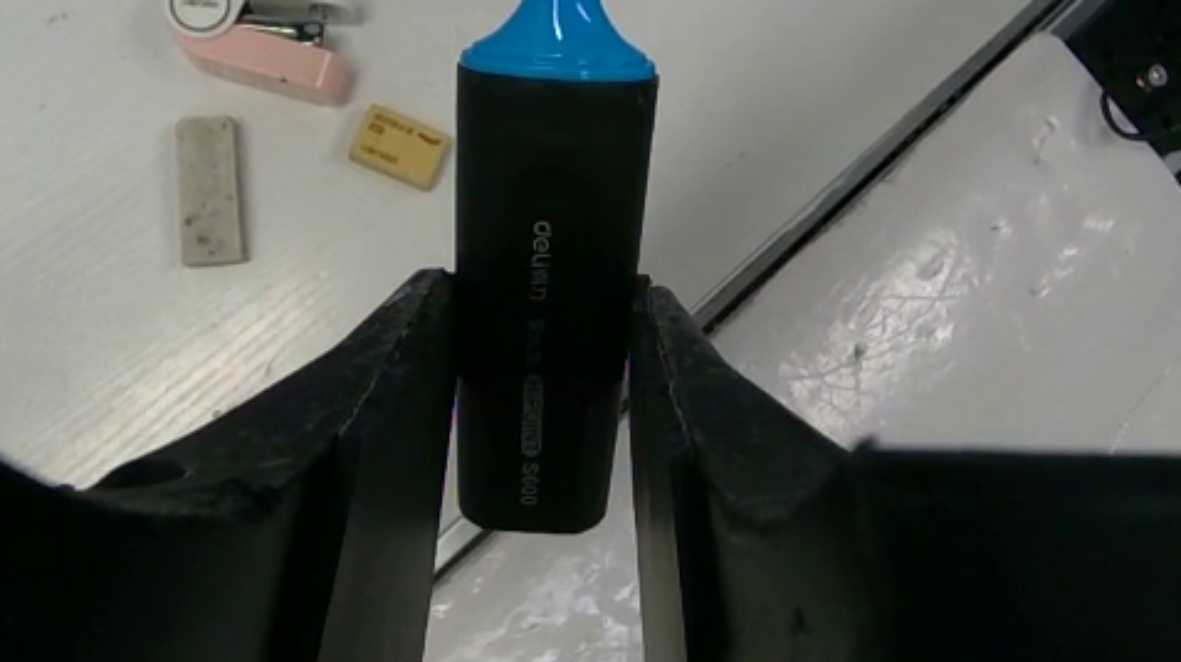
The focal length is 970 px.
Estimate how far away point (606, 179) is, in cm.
13.2
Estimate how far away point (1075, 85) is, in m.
0.428
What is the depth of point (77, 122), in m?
0.354
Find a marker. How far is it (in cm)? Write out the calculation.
Location: (557, 90)
Edges: (459, 197), (644, 199)
Size in pixels = √((644 - 459)² + (199 - 197)²) = 185 px
True size ≈ 2.6 cm
Depth = focal length · true size / size in pixels = 970 · 2.6 / 185 = 13.6 cm
